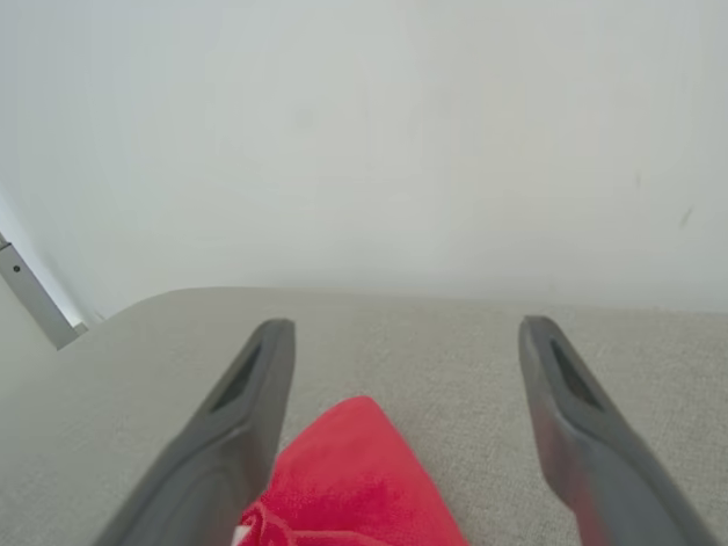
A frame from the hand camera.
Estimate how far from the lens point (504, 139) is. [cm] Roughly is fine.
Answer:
roughly 46 centimetres
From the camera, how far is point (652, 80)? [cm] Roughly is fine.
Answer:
roughly 37 centimetres
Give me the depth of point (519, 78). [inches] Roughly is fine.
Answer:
roughly 17 inches
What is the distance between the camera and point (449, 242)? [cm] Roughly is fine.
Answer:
roughly 54 centimetres
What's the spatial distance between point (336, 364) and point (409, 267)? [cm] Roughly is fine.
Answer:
roughly 18 centimetres
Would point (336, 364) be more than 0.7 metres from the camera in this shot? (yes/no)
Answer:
no
